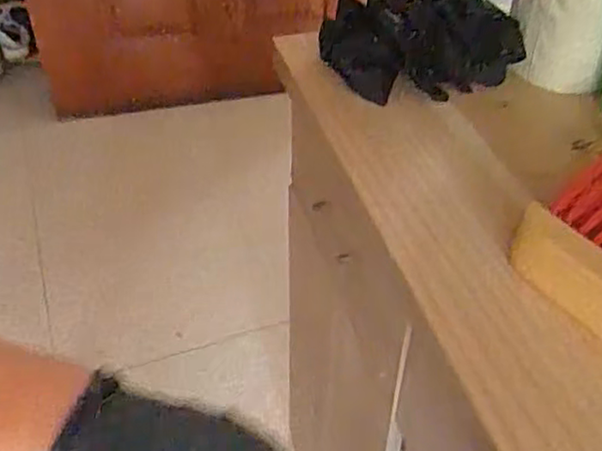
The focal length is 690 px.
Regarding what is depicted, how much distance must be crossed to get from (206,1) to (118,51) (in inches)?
10.52

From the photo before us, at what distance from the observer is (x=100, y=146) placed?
1.95 m

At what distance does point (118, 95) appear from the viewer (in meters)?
1.89

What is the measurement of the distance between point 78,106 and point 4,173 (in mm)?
310

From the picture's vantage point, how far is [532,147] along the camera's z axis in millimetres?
490

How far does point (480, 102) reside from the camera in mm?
528

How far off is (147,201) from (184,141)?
0.23 meters

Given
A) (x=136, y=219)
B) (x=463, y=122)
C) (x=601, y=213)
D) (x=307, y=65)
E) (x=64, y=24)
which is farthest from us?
(x=136, y=219)

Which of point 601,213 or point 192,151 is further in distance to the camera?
point 192,151

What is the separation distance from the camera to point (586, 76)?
1.745 feet

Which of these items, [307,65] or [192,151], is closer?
[307,65]

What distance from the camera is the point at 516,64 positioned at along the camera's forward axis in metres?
0.55

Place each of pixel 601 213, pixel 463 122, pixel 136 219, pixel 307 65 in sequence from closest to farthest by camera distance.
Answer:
1. pixel 601 213
2. pixel 463 122
3. pixel 307 65
4. pixel 136 219

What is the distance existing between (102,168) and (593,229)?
175.6cm

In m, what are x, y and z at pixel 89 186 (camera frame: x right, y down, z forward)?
(-0.606, -0.112, 1.990)

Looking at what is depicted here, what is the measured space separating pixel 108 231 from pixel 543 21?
1686mm

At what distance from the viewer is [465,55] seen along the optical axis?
1.764ft

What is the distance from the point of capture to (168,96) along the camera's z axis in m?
1.90

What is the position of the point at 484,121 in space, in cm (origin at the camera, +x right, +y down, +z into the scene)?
(13.5, -7.7, 51.0)

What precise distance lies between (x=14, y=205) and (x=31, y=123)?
0.852ft

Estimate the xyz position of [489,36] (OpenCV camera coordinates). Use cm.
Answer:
(14.8, -14.9, 54.5)

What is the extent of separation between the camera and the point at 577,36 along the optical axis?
20.52 inches

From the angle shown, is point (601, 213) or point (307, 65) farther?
point (307, 65)
